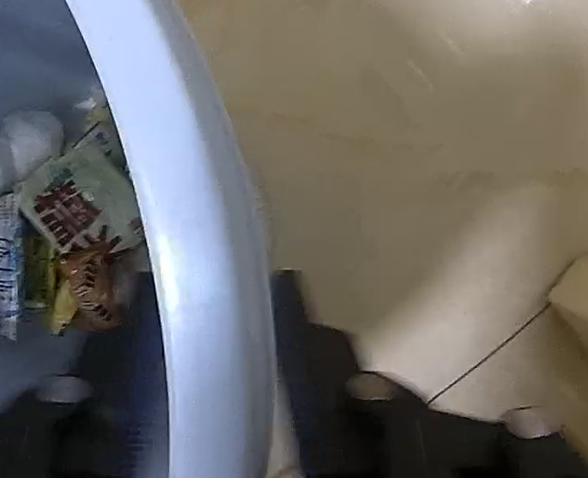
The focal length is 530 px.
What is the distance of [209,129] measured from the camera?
0.227 feet

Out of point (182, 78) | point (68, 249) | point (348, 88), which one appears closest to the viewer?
point (182, 78)

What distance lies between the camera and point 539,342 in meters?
0.320

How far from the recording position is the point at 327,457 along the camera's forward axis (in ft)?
0.242

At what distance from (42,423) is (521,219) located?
0.305 m

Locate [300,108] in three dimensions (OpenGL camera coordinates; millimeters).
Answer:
(4, 79, -316)

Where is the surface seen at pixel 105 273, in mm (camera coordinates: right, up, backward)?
(-102, -21, -278)

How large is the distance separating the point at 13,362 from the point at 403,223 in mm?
242

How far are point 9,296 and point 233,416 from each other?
0.793 feet

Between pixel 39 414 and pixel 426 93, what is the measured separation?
29.1cm

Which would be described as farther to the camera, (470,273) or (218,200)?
(470,273)

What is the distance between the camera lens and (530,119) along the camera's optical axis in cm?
30.7

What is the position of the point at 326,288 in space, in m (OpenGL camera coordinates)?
(0.020, -0.031, -0.325)

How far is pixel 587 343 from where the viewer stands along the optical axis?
299 millimetres

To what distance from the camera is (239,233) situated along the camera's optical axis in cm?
7.0

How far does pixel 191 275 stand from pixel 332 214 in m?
0.257

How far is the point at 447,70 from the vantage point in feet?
1.010

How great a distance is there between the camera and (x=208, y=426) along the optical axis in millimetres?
70

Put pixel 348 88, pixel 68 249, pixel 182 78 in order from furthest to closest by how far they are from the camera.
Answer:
pixel 348 88 > pixel 68 249 > pixel 182 78

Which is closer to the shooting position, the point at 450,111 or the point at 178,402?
the point at 178,402

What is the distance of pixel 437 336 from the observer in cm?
32.3

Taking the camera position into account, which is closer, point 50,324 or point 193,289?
point 193,289

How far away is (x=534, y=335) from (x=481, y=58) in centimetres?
18.0
